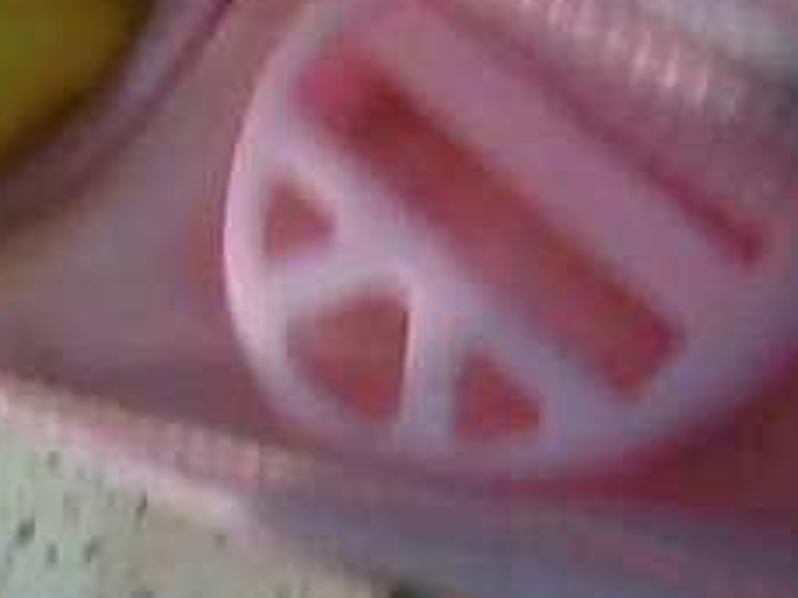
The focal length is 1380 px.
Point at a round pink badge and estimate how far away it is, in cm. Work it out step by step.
Pixel: (498, 246)
Edges: (240, 137), (740, 404)
Span in the image = √((740 - 240)² + (404 - 137)²) = 567 px
Real span ≈ 2.8 cm
Distance from the camera = focal length × real span / span in the image = 1380 × 2.8 / 567 = 6.8 cm
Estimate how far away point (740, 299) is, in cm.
6.3
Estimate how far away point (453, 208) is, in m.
0.07
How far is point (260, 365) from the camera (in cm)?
6.9
